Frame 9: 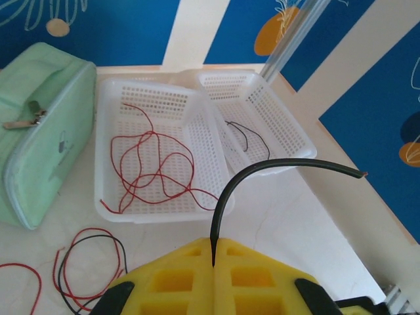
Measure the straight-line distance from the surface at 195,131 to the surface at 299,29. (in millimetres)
426
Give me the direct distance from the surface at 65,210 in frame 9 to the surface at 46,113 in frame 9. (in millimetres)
232
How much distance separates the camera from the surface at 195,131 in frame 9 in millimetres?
683
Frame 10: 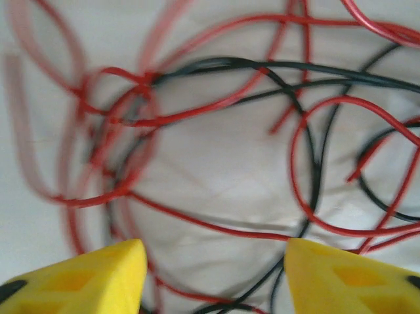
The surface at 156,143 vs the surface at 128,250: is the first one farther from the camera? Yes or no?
Yes
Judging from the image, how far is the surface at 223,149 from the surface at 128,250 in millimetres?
70
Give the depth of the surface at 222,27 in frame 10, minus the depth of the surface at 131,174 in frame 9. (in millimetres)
-462
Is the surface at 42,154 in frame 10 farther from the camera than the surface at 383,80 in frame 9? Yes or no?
No
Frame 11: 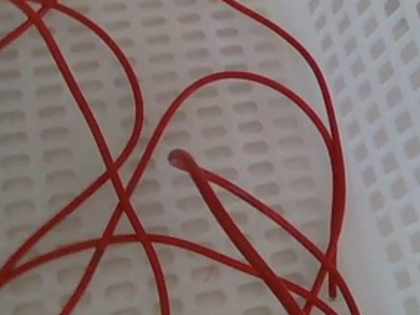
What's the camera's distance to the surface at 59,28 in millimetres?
251
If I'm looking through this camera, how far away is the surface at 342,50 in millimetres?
240
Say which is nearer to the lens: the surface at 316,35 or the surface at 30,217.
surface at 30,217
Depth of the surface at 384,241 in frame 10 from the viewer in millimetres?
144
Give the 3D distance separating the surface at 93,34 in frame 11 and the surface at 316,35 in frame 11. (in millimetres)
97
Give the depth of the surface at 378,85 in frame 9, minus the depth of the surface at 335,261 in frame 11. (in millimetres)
414
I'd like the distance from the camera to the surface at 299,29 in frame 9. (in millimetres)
740
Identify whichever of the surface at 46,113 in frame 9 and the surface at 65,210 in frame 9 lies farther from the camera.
surface at 65,210 in frame 9
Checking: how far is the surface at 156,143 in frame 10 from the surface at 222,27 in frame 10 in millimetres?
64
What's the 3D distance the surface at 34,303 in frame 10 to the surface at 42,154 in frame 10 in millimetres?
95
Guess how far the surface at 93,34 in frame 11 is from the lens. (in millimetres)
252
